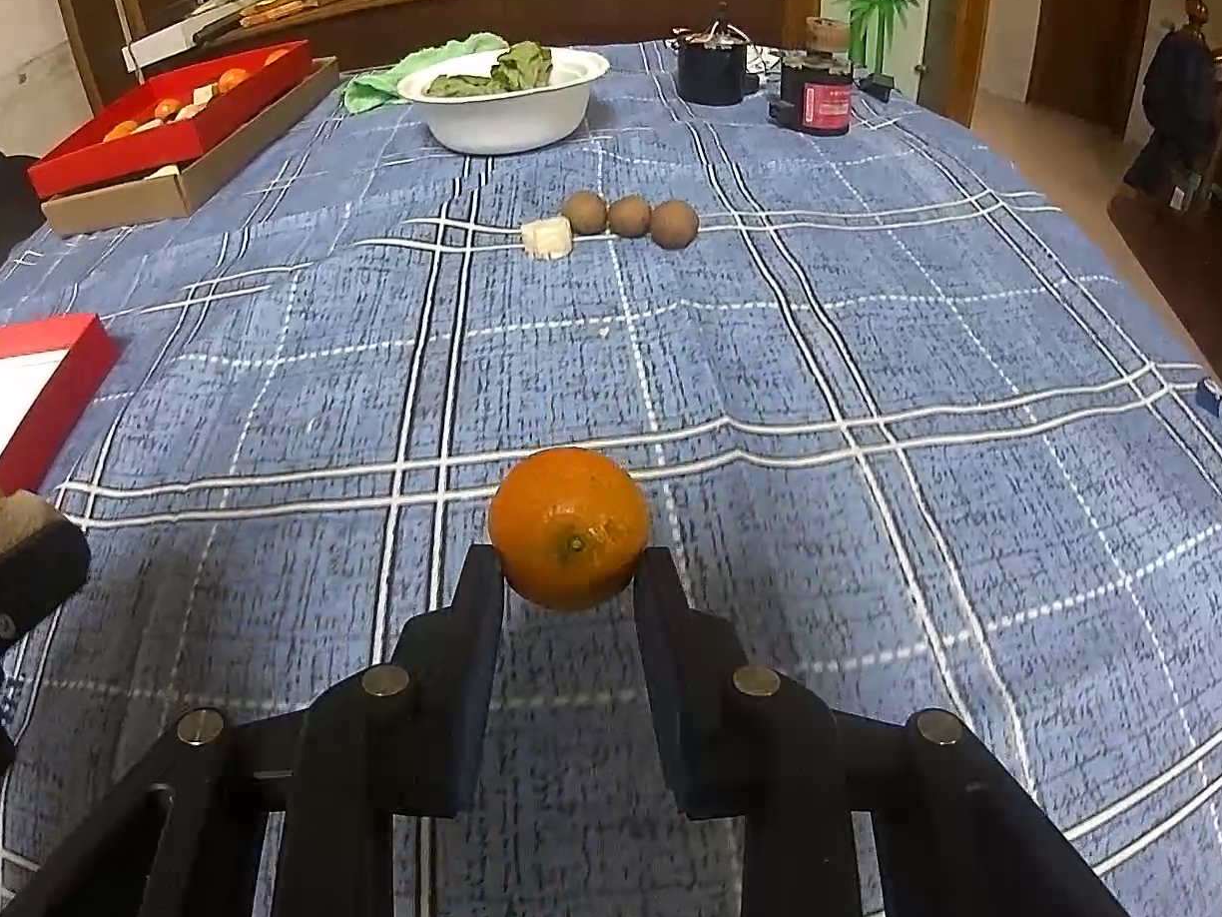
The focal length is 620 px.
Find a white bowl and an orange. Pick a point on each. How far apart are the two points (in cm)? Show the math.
White bowl: at (525, 118), depth ~ 36.1 cm
Orange: at (570, 519), depth ~ 11.1 cm
Difference across the image ~ 21.4 cm
Depth difference = 36.1 - 11.1 = 25.0 cm
Total distance = sqrt(difference across the image**2 + depth difference**2) = sqrt(21.4**2 + 25.0**2) = 32.9 cm
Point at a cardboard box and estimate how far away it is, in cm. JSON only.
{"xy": [171, 195], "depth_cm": 38.5}
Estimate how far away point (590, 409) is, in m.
0.218
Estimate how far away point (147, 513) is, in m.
0.196
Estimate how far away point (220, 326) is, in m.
0.262
